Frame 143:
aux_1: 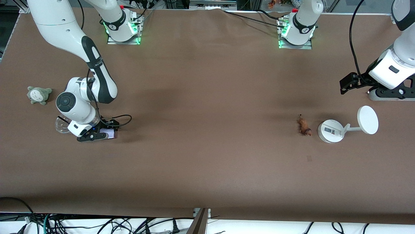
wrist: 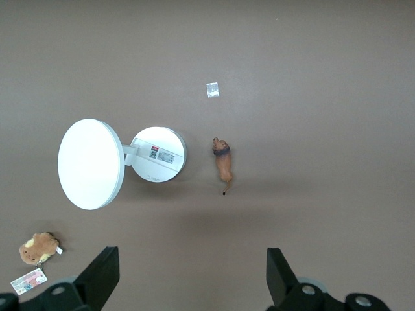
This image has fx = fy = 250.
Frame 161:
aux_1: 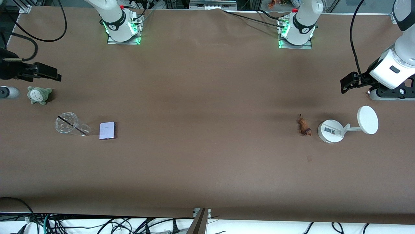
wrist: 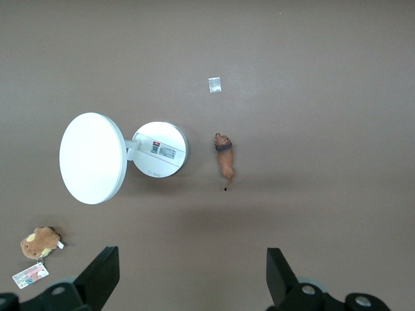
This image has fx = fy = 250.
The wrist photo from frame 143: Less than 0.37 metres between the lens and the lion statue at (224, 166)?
No

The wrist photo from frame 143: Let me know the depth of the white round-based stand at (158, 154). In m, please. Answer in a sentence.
The distance from the camera to the white round-based stand at (158, 154) is 0.531 metres.

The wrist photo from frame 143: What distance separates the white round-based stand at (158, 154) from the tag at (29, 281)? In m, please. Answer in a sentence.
The vector from the white round-based stand at (158, 154) to the tag at (29, 281) has a length of 0.452 metres.

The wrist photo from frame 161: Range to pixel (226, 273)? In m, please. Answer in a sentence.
Pixel (226, 273) lies at roughly 0.584 metres from the camera.

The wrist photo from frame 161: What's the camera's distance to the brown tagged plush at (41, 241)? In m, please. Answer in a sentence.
The image puts the brown tagged plush at (41, 241) at a depth of 0.566 metres.

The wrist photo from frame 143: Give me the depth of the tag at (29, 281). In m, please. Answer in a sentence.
Seen from the camera, the tag at (29, 281) lies at a depth of 0.600 metres.

